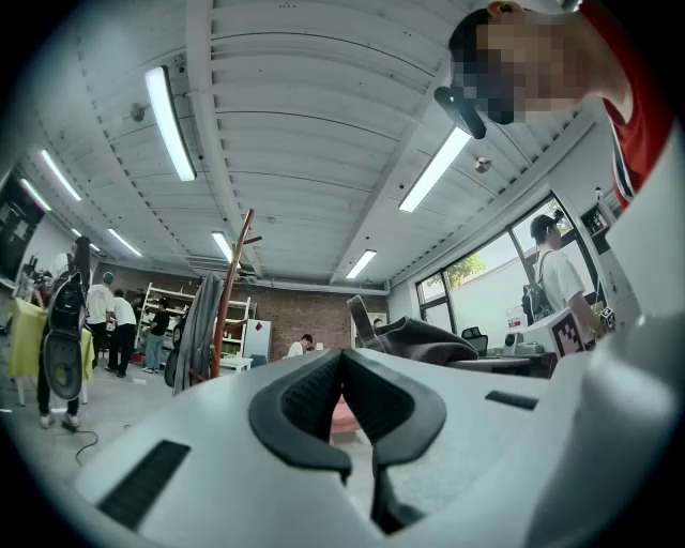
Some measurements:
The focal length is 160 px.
camera distance: pixel (362, 152) less than the coat rack @ (227, 292)? Yes or no?
=> no
camera distance: pixel (404, 191) less than pixel (481, 249)? Yes or no?
=> yes
camera distance: pixel (321, 303) less than pixel (458, 234)? Yes or no?
=> no
